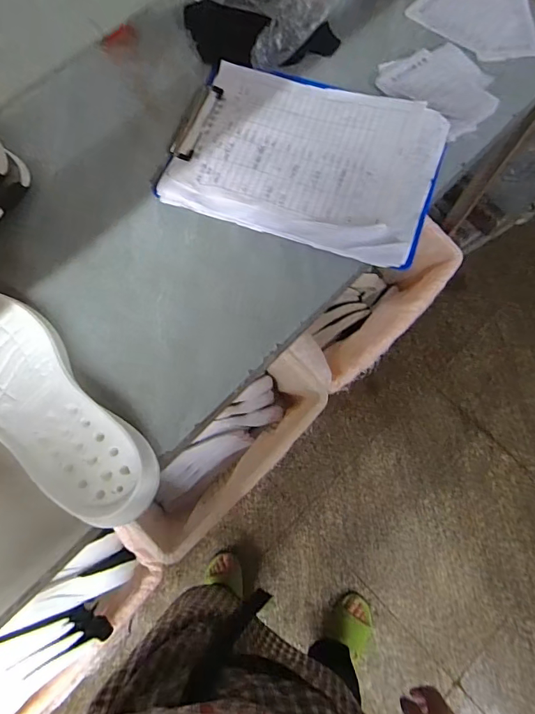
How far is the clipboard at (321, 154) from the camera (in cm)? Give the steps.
Opposite edges: (183, 124), (429, 197)
Physical span: about 30.2 cm
Span in the image = sqrt((429 - 183)^2 + (197 - 124)^2) = 257 px
Focal length: about 410 px
Depth = focal length * physical span / span in the image = 410 * 30.2 / 257 = 48.2 cm
